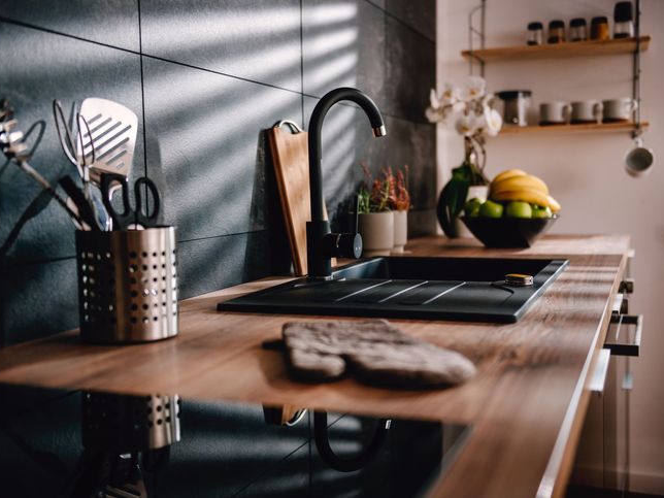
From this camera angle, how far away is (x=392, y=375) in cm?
70

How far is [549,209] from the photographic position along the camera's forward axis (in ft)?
6.97

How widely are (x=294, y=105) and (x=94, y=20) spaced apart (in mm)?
701

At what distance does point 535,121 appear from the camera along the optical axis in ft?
9.76

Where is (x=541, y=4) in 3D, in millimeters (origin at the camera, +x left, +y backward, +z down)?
(-844, -2926, -984)

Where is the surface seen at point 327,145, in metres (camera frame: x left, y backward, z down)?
(0.01, -1.92, -0.27)

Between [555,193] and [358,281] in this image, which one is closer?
[358,281]

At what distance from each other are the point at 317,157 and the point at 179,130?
29 centimetres

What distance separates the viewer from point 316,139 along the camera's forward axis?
1415 millimetres

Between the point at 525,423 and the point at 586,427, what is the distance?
31cm

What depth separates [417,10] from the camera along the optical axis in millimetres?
2687

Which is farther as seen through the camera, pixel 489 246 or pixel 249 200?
pixel 489 246

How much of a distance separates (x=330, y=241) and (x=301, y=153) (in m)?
0.32

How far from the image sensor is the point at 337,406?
66cm

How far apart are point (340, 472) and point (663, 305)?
8.66ft

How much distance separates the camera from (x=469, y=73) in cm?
306

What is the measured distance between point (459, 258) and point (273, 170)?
54 centimetres

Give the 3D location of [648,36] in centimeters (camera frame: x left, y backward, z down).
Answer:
(-117, -269, -78)

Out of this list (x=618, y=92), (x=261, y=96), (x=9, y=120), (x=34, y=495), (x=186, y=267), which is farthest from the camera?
(x=618, y=92)

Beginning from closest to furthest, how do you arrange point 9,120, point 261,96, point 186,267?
point 9,120, point 186,267, point 261,96

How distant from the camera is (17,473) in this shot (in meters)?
0.60

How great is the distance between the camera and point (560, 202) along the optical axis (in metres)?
2.97

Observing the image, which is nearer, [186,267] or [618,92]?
[186,267]
